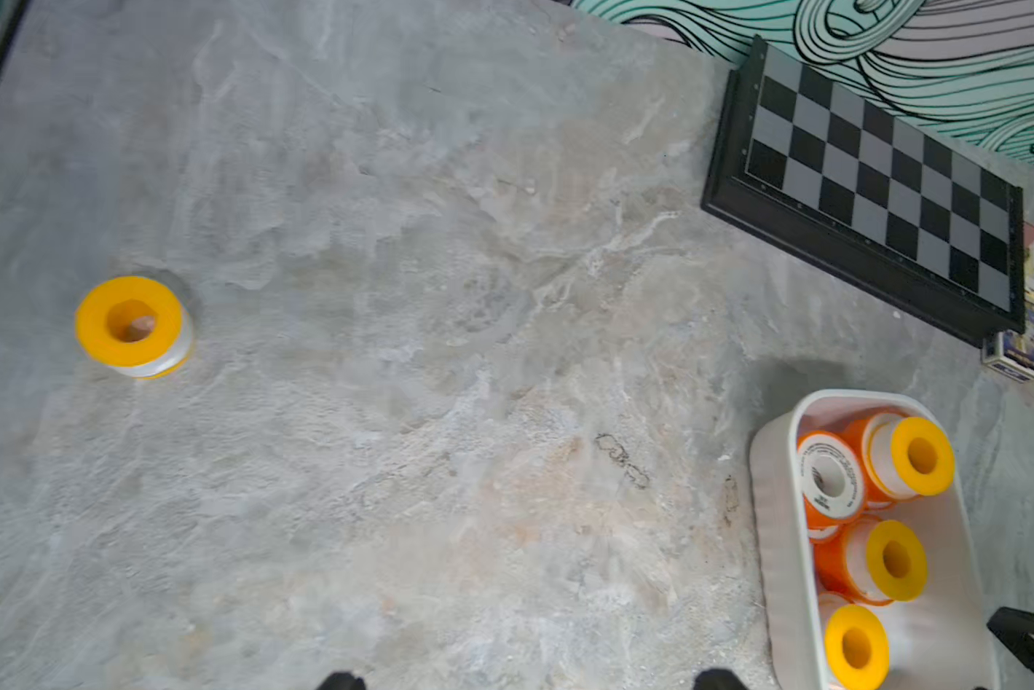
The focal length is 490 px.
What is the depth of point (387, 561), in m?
0.348
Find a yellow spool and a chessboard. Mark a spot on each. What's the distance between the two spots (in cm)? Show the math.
Yellow spool: at (134, 327), depth: about 33.9 cm
Chessboard: at (838, 181), depth: about 49.2 cm
Gap across the image: about 60.8 cm
Depth gap = 49.2 - 33.9 = 15.3 cm
Distance = sqrt(gap across the image^2 + depth gap^2) = sqrt(60.8^2 + 15.3^2) = 62.7 cm
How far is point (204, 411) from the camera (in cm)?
34.4
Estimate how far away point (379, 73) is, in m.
0.443
